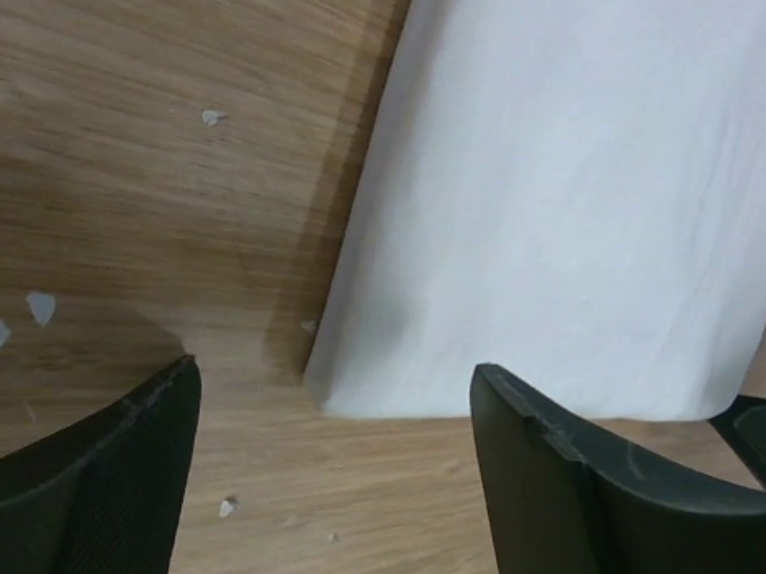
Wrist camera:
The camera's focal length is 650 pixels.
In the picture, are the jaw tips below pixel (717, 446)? No.
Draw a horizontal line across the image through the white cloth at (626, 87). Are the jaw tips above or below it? The jaw tips appear below the white cloth at (626, 87) in the image.
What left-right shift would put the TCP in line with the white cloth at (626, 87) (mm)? 82 mm right, approximately.
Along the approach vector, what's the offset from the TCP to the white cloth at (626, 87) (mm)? Roughly 81 mm ahead of the tips.
